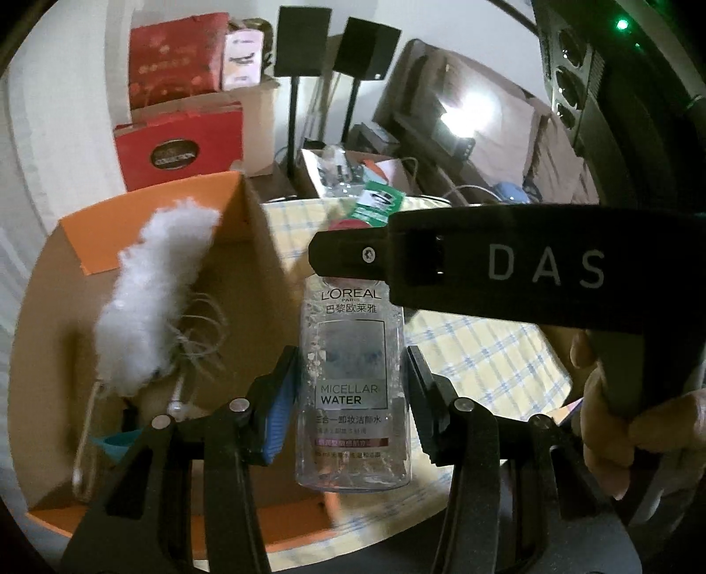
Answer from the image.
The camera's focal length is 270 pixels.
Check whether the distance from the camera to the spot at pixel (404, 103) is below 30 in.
No.

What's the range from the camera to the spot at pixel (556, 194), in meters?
About 1.185 m.

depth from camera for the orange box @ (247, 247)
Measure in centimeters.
About 29.8 cm.

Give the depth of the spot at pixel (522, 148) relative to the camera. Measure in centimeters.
About 95.4 cm.

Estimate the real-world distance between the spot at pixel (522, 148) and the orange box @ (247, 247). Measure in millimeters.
About 1265 mm.

